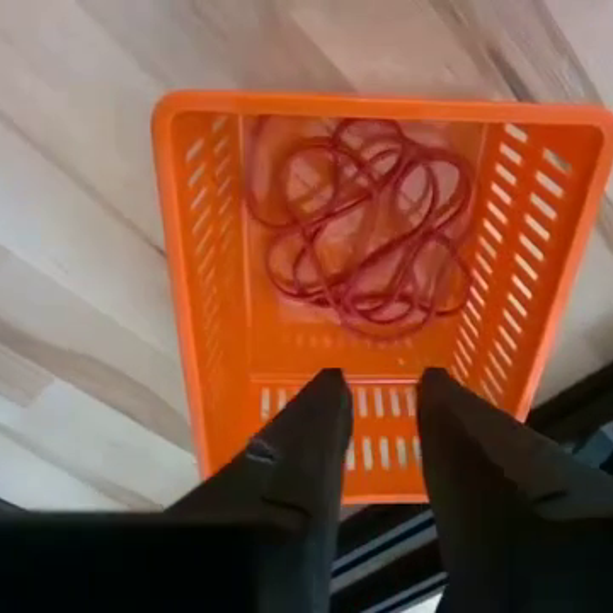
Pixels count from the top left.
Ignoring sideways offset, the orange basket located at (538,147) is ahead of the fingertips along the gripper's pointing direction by 7 centimeters.
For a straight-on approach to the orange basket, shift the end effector 5 centimeters to the right and 4 centimeters up.
